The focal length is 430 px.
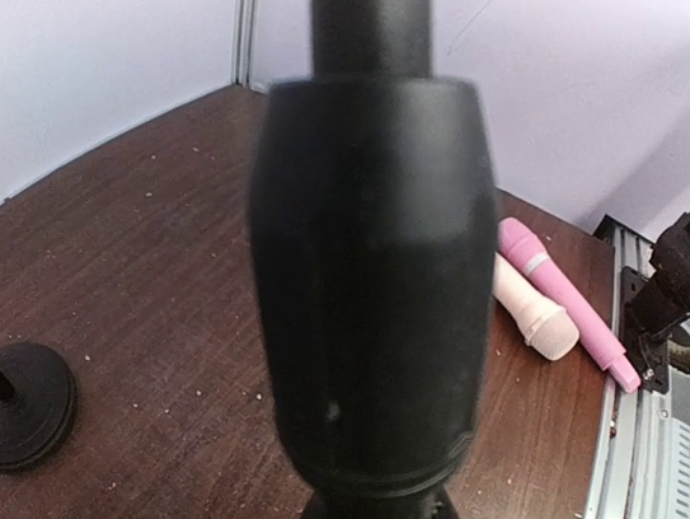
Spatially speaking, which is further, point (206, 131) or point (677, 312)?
point (206, 131)

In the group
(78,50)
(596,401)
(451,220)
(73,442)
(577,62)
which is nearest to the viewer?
(451,220)

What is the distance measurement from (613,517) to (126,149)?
698 mm

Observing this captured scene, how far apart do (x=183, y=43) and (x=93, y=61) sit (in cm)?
17.3

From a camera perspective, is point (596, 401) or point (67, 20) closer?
point (596, 401)

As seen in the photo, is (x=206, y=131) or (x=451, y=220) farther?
(x=206, y=131)

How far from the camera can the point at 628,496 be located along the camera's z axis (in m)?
0.275

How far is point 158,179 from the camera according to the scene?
494 mm

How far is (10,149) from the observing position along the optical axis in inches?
17.02

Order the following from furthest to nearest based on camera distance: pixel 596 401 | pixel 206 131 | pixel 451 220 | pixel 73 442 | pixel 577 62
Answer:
pixel 206 131
pixel 577 62
pixel 596 401
pixel 73 442
pixel 451 220

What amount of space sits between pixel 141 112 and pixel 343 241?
0.697 metres

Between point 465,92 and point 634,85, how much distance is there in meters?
0.615

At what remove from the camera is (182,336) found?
0.340m

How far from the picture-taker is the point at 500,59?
1.802 feet

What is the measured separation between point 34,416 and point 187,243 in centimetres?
22.8

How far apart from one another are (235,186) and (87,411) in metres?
0.312

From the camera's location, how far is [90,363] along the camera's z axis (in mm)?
305

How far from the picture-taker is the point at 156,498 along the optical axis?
24.1 cm

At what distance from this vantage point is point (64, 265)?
0.374 meters

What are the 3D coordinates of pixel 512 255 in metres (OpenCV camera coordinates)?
(0.184, -0.006, 0.446)

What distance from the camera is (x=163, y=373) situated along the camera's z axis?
1.024 feet

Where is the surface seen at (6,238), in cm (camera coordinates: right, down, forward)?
(-38.7, -2.9, 38.6)

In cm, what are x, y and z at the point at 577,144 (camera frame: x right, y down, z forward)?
(34.1, -17.5, 55.5)
